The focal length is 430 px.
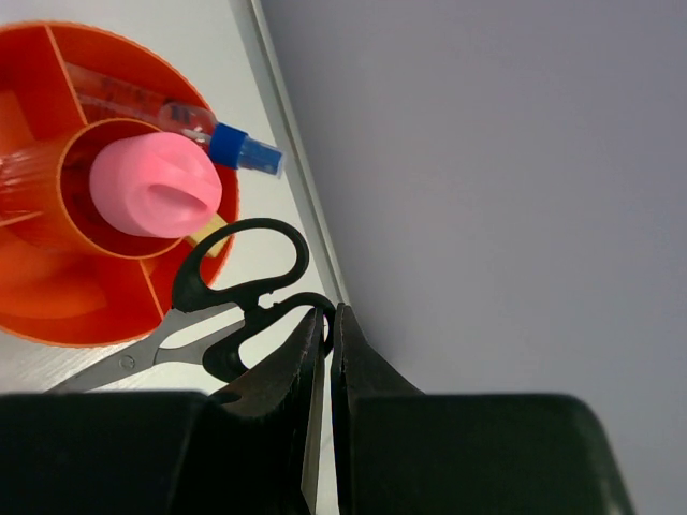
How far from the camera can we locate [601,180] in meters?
0.315

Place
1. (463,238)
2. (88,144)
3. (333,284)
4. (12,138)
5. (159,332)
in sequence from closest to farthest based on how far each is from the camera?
1. (159,332)
2. (88,144)
3. (12,138)
4. (463,238)
5. (333,284)

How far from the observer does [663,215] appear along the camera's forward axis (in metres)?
0.302

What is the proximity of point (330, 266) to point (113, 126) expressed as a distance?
0.336m

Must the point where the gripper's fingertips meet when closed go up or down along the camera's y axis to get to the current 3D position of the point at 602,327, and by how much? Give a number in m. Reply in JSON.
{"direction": "down", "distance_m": 0.040}

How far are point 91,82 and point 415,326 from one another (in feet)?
1.297

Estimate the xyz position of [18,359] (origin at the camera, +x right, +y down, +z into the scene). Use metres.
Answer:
(-0.197, 0.060, 0.253)

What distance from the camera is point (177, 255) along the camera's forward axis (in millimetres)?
241

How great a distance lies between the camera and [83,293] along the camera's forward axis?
255mm

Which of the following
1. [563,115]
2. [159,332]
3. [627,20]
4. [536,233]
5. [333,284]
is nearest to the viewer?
[159,332]

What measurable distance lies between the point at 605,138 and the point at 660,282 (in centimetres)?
12.1

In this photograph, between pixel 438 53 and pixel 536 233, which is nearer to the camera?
pixel 438 53

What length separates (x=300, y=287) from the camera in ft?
1.447

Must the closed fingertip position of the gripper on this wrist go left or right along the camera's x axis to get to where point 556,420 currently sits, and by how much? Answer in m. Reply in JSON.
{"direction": "right", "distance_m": 0.021}

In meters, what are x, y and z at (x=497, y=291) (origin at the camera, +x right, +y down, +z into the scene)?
(0.149, 0.030, 0.415)

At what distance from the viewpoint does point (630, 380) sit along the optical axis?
376mm

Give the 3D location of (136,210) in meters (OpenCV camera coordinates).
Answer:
(-0.078, -0.019, 0.157)

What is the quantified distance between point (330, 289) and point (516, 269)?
204 mm

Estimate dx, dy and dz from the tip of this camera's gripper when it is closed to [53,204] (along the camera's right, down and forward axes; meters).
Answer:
(-0.111, -0.042, 0.018)

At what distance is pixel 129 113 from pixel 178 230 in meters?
0.094

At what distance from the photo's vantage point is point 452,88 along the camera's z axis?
344mm

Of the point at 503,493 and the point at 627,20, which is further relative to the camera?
the point at 627,20

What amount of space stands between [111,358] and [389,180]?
32.0cm

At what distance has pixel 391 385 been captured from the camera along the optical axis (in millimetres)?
80

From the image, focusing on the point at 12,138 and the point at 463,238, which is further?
the point at 463,238

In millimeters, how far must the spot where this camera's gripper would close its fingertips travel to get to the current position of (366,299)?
379

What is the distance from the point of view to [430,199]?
40.6 cm
